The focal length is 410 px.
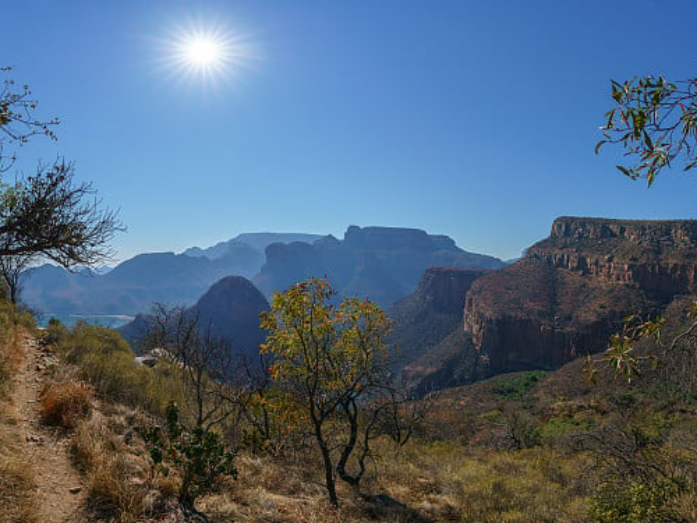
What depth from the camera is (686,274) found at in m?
71.9

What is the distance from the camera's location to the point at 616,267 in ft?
267

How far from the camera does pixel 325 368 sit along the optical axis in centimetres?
807

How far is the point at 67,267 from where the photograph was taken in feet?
26.2

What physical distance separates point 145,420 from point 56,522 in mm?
4373

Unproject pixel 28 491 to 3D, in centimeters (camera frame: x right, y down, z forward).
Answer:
(-346, 248, 405)

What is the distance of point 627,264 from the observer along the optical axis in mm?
77566

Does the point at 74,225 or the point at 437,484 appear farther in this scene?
the point at 437,484

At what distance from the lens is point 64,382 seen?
767 cm

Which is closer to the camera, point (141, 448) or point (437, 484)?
point (141, 448)

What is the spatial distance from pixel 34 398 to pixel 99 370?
8.46 feet

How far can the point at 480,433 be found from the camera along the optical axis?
80.7ft

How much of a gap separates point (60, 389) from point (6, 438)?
95.8 inches

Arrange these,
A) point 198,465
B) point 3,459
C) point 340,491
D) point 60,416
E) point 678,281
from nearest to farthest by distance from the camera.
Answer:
point 3,459, point 198,465, point 60,416, point 340,491, point 678,281

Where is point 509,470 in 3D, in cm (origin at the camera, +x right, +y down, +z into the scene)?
(471, 632, 1313)

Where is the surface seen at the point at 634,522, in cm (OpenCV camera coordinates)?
(402, 374, 645)

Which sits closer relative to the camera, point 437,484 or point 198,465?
point 198,465

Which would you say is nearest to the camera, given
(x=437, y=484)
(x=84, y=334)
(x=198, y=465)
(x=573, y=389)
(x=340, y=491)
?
(x=198, y=465)

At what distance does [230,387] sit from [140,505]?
9.54 m

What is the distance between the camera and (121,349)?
1486cm

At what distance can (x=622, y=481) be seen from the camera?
25.1 feet

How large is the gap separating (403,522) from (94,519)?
17.3 feet

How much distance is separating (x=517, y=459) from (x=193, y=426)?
11.8 meters
